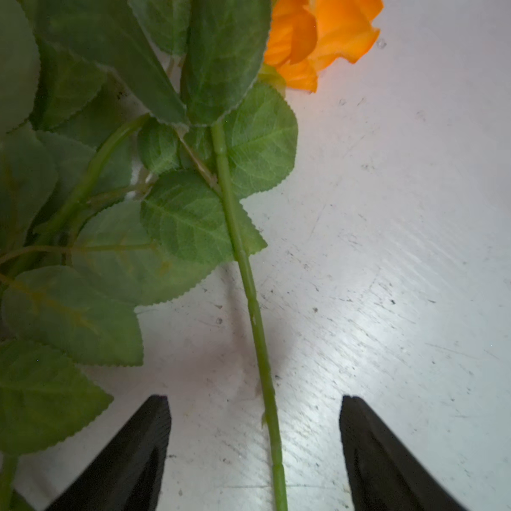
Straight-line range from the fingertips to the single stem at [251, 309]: 4.1 cm.
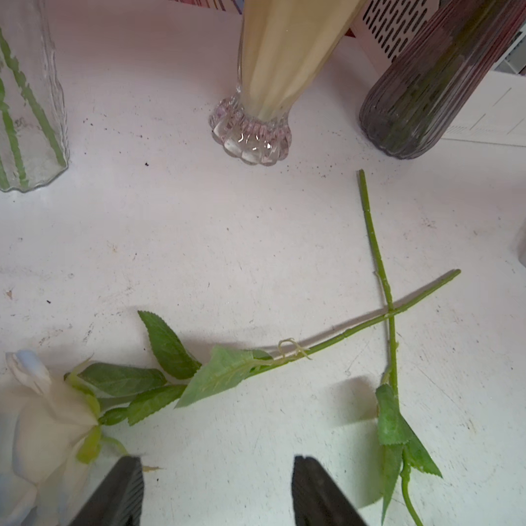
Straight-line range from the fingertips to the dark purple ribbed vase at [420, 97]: 44.0 cm.
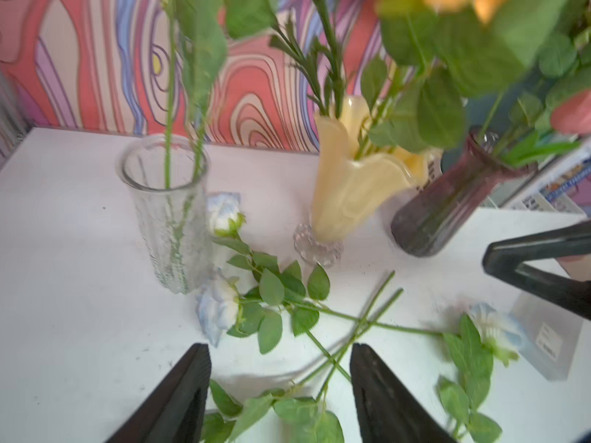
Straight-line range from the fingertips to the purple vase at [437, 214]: 43.6 cm.
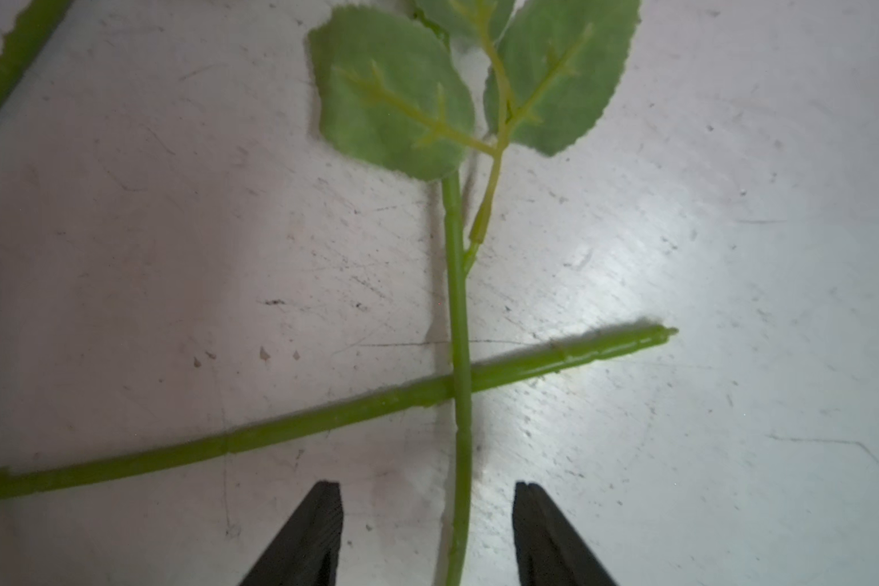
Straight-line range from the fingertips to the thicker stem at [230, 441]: 6.2 cm.
